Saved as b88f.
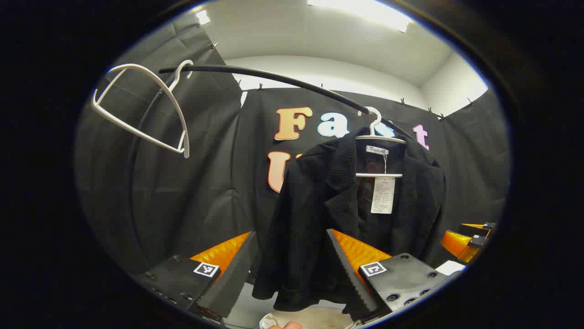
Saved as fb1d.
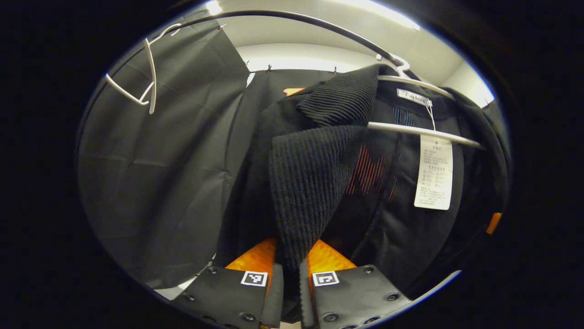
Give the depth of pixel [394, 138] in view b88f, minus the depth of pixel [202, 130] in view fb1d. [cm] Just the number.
-42.2
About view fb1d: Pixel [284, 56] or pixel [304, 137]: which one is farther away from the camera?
pixel [284, 56]
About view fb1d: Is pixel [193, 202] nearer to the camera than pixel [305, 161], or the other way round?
pixel [305, 161]
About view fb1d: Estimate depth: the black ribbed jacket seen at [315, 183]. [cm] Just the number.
9.3
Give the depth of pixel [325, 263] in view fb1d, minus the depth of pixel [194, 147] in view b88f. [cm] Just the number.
-59.6
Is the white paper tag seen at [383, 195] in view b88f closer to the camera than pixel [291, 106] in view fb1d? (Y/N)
N
